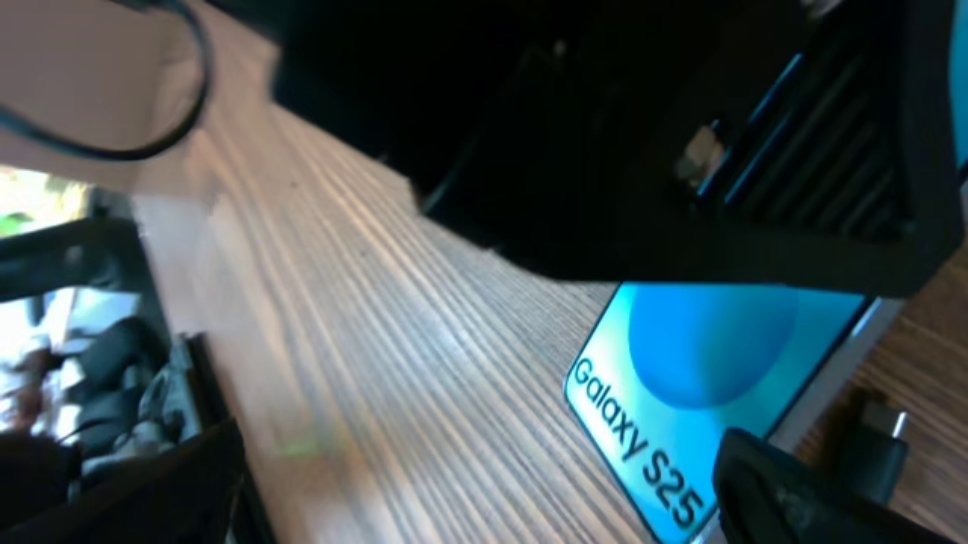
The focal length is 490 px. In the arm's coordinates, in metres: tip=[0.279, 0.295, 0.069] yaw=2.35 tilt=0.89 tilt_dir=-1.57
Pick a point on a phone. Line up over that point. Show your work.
Phone: at (654, 405)
Where the gripper would land: (650, 410)
Error right in the image ~ 0.013 m
Error up in the image ~ 0.004 m
Image right, in the arm's axes = (cos(yaw), sin(yaw)) = (cos(2.35), sin(2.35)) = (-0.703, 0.711)
Image up, in the arm's axes = (-sin(yaw), cos(yaw)) = (-0.711, -0.703)
Move = error right * image right + error up * image up = 0.013 * (-0.703, 0.711) + 0.004 * (-0.711, -0.703) = (-0.012, 0.006) m
Target = tip + move = (0.279, 0.295) + (-0.012, 0.006) = (0.267, 0.301) m
Distance to move = sqrt((-0.012)**2 + 0.006**2) = 0.013 m
Already lined up (within 0.02 m)? 0.013 < 0.02, so yes
